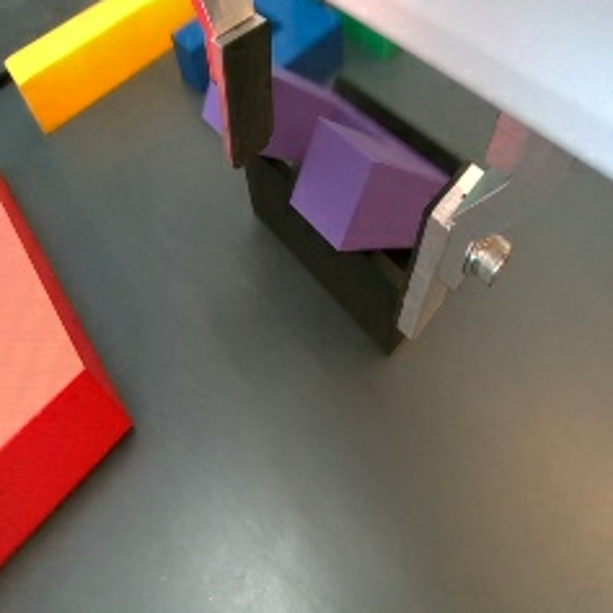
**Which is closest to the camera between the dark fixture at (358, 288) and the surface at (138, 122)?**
the dark fixture at (358, 288)

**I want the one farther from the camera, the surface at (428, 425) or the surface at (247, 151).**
the surface at (428, 425)

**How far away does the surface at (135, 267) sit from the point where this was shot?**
0.262 meters

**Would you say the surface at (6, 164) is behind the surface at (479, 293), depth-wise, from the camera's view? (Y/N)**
Y

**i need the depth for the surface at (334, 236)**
0.165 meters

